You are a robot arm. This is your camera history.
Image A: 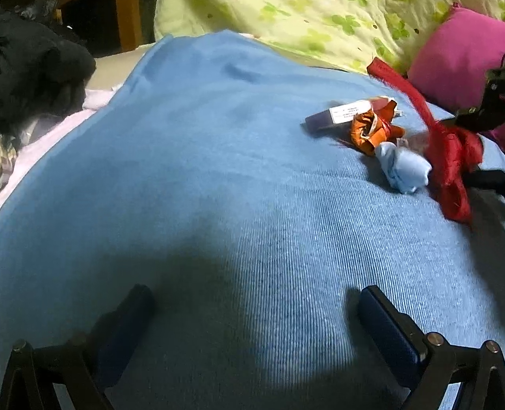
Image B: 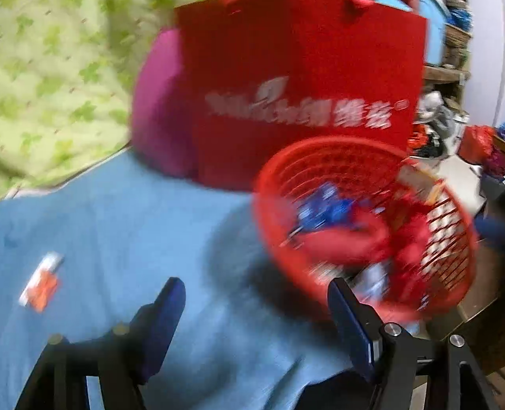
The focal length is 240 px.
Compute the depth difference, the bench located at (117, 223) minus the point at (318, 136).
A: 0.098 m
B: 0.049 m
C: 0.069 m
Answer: A
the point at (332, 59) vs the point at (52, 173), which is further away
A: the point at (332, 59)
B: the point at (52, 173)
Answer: B
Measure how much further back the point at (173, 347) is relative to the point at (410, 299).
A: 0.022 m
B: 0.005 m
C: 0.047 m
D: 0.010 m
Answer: C
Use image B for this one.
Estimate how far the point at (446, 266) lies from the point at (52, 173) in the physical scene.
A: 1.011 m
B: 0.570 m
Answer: A
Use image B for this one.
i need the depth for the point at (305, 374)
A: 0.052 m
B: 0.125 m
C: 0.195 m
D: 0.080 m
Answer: C
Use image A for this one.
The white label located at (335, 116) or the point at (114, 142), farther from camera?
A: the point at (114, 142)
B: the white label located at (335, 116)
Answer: A
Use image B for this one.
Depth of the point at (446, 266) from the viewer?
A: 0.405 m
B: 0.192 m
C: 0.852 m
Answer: B
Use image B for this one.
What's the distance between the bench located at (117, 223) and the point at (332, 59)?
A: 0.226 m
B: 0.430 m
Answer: B
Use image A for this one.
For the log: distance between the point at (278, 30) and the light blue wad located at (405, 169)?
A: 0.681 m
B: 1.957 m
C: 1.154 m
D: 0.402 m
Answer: A
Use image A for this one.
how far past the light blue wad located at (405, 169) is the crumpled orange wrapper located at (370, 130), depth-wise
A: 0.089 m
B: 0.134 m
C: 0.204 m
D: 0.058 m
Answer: D
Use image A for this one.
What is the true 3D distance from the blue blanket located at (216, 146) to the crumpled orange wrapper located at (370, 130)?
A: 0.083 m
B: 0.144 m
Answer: B
